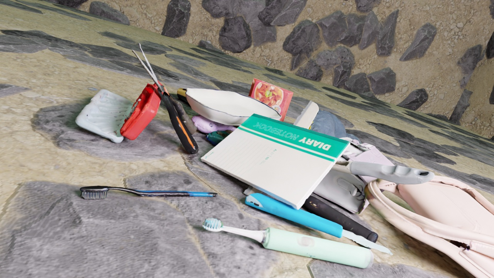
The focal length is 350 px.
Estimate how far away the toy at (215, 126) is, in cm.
79.1
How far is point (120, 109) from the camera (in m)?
0.607
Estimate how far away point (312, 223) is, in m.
0.485
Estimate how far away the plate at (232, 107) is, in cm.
82.3
